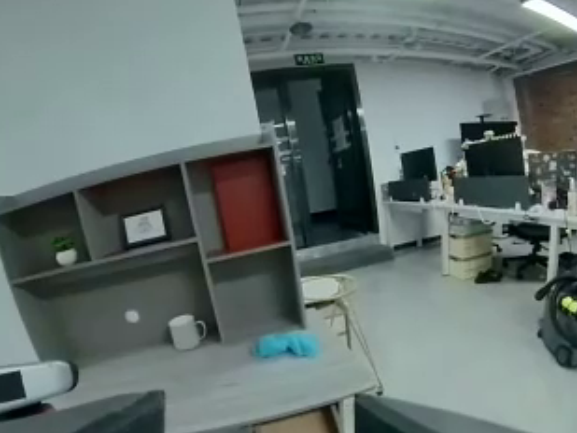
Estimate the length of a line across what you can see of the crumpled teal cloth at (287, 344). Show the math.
Actual size ≈ 17.3 cm
Opposite edges: (254, 344), (318, 344)
Apparent size = 318 - 254 = 64 px
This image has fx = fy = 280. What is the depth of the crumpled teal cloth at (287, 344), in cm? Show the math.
Distance from the camera = focal length × actual size / apparent size = 280 × 17.3 / 64 = 75.7 cm
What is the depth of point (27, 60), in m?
0.698
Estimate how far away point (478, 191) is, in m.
1.976
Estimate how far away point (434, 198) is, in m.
2.750
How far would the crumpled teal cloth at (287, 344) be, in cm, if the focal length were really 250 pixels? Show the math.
Distance from the camera = focal length × actual size / apparent size = 250 × 17.3 / 64 = 67.6 cm
